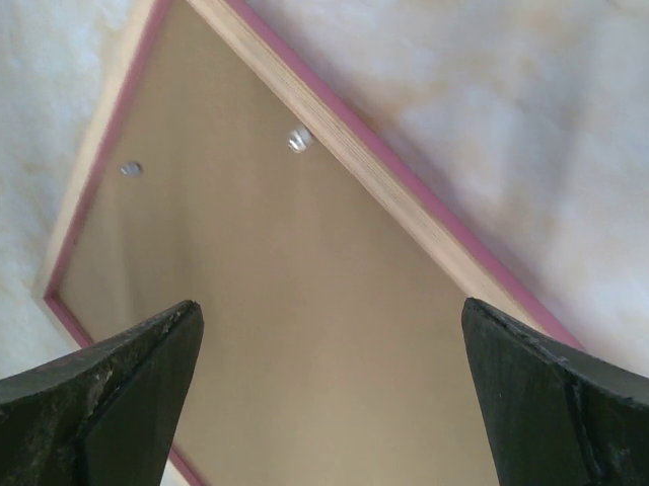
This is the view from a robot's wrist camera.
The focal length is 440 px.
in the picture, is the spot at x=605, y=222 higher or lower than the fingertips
higher
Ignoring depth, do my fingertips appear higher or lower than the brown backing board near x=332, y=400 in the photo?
higher
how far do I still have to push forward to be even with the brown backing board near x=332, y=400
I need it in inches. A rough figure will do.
1 inch
